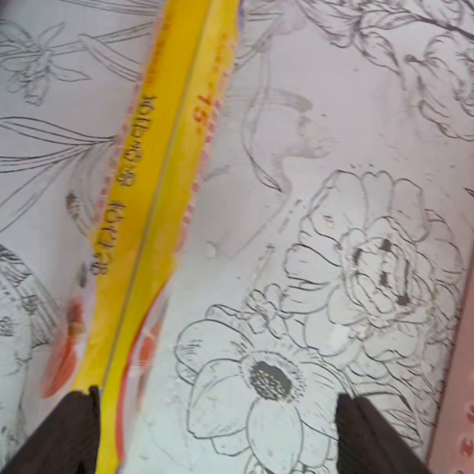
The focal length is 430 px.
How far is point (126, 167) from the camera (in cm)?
16.7
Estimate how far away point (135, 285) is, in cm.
15.7
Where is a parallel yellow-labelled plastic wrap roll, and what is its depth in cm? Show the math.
Pixel: (115, 309)
Endpoints: (105, 185), (192, 209)
Size in the image = √((192 - 105)² + (209 - 185)²) = 90 px
True size ≈ 3.5 cm
Depth = focal length × true size / size in the image = 430 × 3.5 / 90 = 16.7 cm
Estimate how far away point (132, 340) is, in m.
0.155
